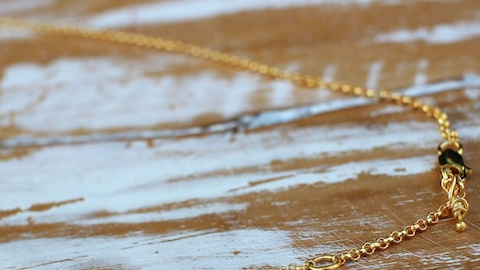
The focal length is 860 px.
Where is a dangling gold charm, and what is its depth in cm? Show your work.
Location: (454, 182)
Opposite edges: (449, 147), (462, 231)
Apparent size = √((462 - 449)² + (231 - 147)²) = 85 px
Real size ≈ 1.6 cm
Distance = focal length · real size / apparent size = 860 · 1.6 / 85 = 16.2 cm
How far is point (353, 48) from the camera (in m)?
0.200
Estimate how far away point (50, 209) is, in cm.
17.5
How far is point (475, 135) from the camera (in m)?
0.174
